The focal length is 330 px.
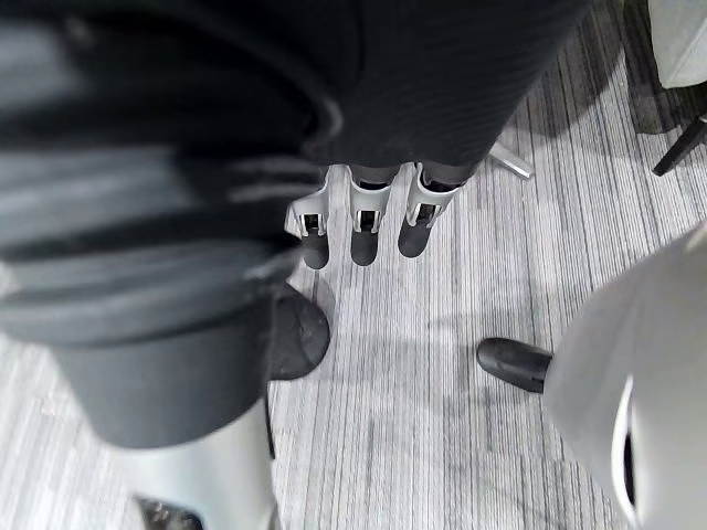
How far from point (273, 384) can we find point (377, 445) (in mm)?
226

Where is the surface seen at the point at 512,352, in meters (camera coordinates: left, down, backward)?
(-0.266, 0.117, -0.529)

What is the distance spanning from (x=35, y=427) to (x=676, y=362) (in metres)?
1.247

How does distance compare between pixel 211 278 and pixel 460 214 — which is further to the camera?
pixel 460 214

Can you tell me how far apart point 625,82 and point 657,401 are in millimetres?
733

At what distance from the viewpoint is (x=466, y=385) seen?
556 millimetres

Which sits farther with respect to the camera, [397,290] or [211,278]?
[397,290]

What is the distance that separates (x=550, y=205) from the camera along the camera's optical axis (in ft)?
1.965

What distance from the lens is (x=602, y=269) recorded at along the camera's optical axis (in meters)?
0.547

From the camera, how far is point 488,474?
20.33 inches

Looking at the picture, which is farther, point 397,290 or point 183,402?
point 397,290

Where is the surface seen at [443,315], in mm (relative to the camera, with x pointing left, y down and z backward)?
(-179, 66, -599)

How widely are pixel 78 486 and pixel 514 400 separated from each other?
92.6 cm

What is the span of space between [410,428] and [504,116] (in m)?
0.578

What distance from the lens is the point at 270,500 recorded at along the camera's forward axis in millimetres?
61

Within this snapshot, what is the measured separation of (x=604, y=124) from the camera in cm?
60.6

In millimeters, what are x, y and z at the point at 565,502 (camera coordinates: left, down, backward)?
(-321, 325, -481)

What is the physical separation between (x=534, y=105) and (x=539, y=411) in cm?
56.5

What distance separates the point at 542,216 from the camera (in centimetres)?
59.8

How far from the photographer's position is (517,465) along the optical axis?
509 mm

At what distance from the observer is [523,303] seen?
568 mm
